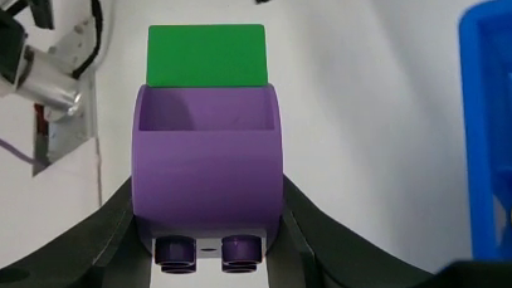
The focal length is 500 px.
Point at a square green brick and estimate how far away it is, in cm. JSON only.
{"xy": [206, 55], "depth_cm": 13.2}
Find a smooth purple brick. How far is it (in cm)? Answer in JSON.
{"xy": [208, 162], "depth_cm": 10.5}
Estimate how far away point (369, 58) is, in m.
0.408
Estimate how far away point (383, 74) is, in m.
0.395
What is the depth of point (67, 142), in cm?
64.1
